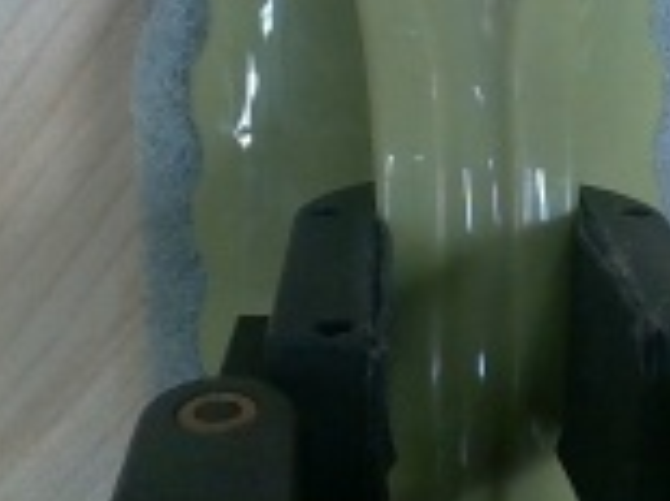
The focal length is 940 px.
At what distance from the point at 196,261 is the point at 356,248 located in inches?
2.03

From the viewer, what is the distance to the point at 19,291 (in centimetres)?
15.5

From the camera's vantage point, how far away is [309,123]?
4.56 inches

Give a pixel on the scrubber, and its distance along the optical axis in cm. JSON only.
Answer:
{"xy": [443, 153], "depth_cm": 9.6}

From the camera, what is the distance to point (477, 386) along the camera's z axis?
0.317 feet

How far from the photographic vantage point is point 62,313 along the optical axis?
15.6cm

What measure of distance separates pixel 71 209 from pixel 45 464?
44 mm

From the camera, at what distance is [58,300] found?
0.155 meters

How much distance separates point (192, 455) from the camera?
2.71 inches

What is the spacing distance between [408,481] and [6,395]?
87 millimetres

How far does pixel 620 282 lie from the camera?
8.4 cm

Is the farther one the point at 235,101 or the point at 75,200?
the point at 75,200

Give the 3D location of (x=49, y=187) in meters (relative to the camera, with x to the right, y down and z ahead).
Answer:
(-0.045, -0.010, 0.151)

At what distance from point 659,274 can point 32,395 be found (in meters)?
0.111

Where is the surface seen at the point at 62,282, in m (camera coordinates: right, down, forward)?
(-0.044, 0.005, 0.155)

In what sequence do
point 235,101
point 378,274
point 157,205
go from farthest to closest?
point 157,205 → point 235,101 → point 378,274

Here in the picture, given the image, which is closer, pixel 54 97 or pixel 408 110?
pixel 408 110

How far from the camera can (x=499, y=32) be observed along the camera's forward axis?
0.097 meters
